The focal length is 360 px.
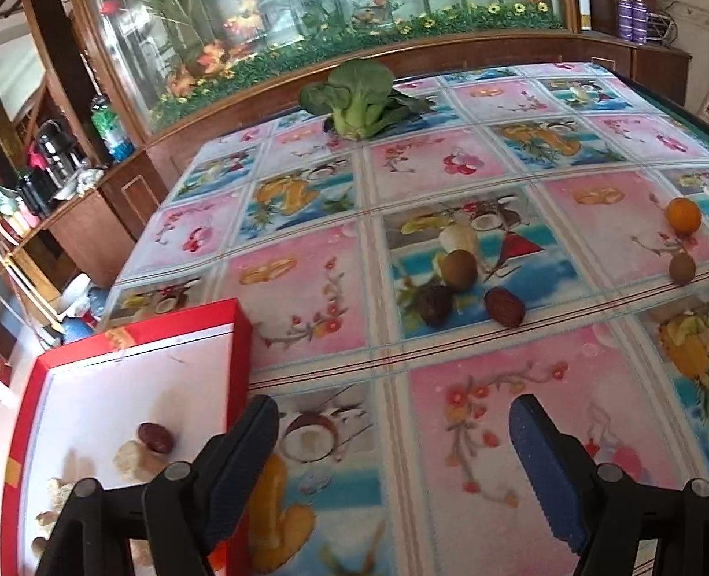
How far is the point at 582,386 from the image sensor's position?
0.151 metres

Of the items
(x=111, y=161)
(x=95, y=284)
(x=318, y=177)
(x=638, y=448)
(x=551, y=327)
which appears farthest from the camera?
(x=95, y=284)

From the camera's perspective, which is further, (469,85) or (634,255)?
(469,85)

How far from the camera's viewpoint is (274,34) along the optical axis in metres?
1.023

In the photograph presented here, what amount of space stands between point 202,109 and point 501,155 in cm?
122.5

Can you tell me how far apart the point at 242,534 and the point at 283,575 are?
0.095 ft

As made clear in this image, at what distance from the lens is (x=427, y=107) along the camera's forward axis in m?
0.414

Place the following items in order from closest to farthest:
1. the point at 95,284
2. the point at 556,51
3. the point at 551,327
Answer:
the point at 551,327 → the point at 556,51 → the point at 95,284

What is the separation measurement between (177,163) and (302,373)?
1367mm

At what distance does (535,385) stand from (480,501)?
0.218 feet

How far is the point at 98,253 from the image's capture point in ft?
4.224

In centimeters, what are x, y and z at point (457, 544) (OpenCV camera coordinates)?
(4.2, 11.1, 12.0)

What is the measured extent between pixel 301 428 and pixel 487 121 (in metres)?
0.396

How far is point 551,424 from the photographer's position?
0.081m

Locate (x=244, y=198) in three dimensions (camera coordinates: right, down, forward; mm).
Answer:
(-131, -106, 400)

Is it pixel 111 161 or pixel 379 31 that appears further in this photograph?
pixel 111 161

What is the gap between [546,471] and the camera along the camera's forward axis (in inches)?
2.79

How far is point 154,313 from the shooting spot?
0.296 m

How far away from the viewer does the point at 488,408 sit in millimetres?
162

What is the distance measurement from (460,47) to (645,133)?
0.980 metres

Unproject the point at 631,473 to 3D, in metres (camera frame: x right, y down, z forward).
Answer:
(0.127, 0.086, 0.111)

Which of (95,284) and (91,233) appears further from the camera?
(95,284)

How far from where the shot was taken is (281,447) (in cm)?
17.9
